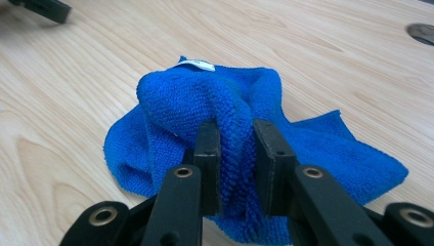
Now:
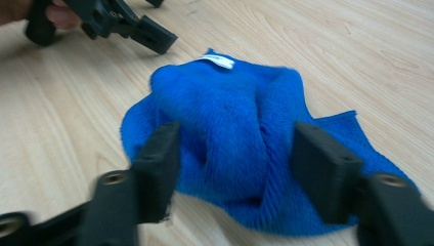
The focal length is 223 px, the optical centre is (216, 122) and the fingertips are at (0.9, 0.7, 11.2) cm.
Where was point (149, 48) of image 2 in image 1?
[45, 17]
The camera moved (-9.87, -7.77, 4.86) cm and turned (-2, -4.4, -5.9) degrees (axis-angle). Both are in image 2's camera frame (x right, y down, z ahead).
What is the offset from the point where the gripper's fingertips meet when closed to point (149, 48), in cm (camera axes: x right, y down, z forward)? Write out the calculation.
Match in image 1: (45, 17)
Lens distortion: small
With the camera's turn undone = (45, 17) rotated by (2, 4.4, 5.9) degrees = (79, -3)
Shift in x = 79 − 149 = -70 px
Pixels from centre = 79 − 216 = -137 px
Depth = (focal length × move right − pixels from centre × move ahead) / shift = (223 × (-9.87) − (-137) × 4.86) / (-70) = (-2201.01 − (-665.82)) / (-70) = -1535.19 / (-70) = 21.9 cm
Right of the camera = (x − centre x) × depth / focal length = (149 − 216) × 21.9 / 223 = -6.6 cm
Down from the camera = (y − centre y) × depth / focal length = (48 − 122) × 21.9 / 223 = -7.3 cm
From the fingertips = (right, down, depth) − fingertips = (-6.6, -7.3, 21.9) − (0.9, 0.7, 11.2) = (-7.5, -8.0, 10.7) cm
Between the fingers? no
